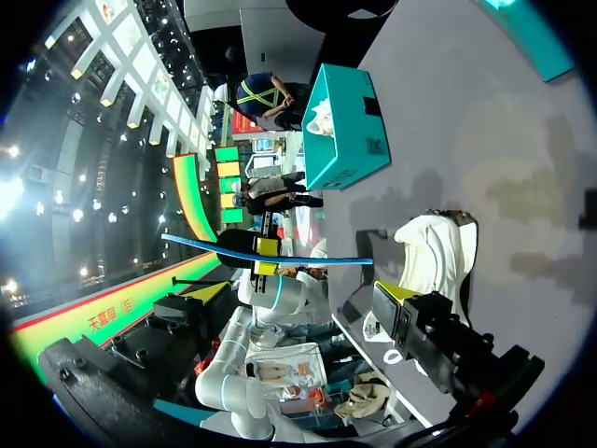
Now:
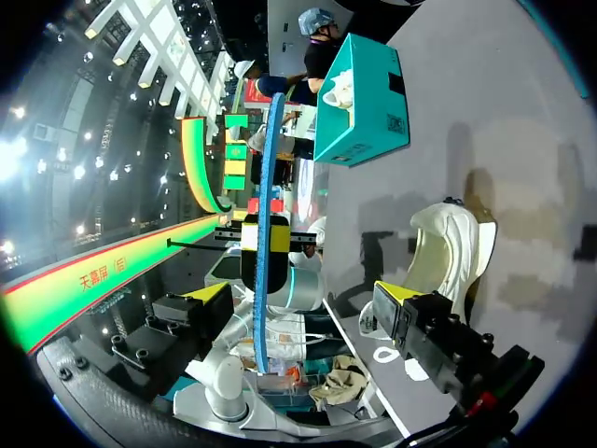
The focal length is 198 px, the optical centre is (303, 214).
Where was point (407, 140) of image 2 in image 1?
[388, 159]
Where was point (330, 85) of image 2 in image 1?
[312, 115]
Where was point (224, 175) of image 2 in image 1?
[221, 209]
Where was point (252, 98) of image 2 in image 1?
[239, 129]
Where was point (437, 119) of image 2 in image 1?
[412, 135]
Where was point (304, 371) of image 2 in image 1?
[326, 391]
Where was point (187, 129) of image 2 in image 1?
[180, 166]
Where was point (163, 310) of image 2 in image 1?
on the gripper
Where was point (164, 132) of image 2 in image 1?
[157, 171]
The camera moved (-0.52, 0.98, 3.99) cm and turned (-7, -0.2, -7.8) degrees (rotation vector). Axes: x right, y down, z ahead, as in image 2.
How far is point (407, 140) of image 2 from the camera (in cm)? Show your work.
Match in image 1: (388, 159)
Lens distortion: too large to triangulate
Estimated depth ≈ 36.8 cm
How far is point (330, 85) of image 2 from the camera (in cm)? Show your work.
Match in image 1: (312, 115)
Lens distortion: too large to triangulate
Estimated depth ≈ 59.7 cm
